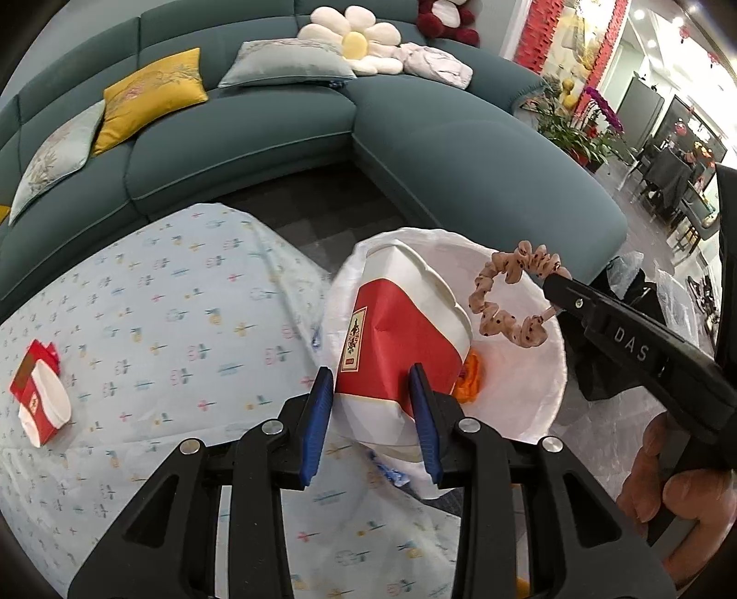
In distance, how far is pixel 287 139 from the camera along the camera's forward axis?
67.1cm

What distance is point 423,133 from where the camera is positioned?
0.604 meters

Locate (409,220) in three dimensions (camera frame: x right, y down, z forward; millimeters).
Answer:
(107, -211, 739)

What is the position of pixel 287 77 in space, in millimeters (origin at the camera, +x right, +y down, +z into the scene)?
(-252, -682, 649)

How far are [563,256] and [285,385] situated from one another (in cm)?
53.4

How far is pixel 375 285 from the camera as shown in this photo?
4.66 inches

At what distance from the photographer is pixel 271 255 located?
362 mm

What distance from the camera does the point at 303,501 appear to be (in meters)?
0.174

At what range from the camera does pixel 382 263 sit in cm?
12.2

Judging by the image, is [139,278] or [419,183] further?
[419,183]

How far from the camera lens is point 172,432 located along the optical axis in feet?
0.598

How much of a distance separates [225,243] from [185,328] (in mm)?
114

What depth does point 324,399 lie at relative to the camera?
95 mm

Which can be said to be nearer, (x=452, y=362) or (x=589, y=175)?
(x=452, y=362)

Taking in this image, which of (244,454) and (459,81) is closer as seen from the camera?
(244,454)

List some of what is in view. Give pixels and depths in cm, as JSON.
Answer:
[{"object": "light blue patterned cloth", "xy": [161, 323], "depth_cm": 23.4}, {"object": "white-lined trash bin", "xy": [530, 406], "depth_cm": 24.7}, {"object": "scrunchie", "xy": [511, 295], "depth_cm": 31.3}]

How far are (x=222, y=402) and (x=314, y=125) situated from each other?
752 mm

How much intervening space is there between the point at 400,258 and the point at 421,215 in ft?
1.755
